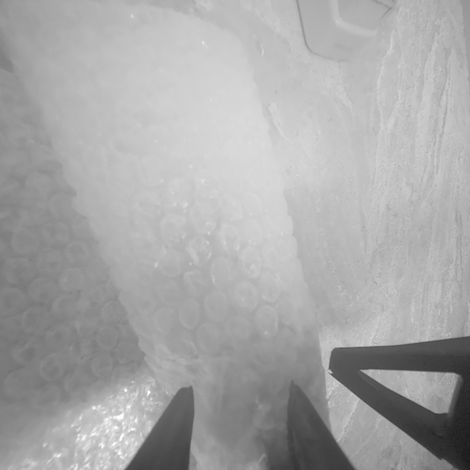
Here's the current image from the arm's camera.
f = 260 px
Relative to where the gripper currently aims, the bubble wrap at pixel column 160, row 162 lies 0.030 m to the left and 0.069 m up.
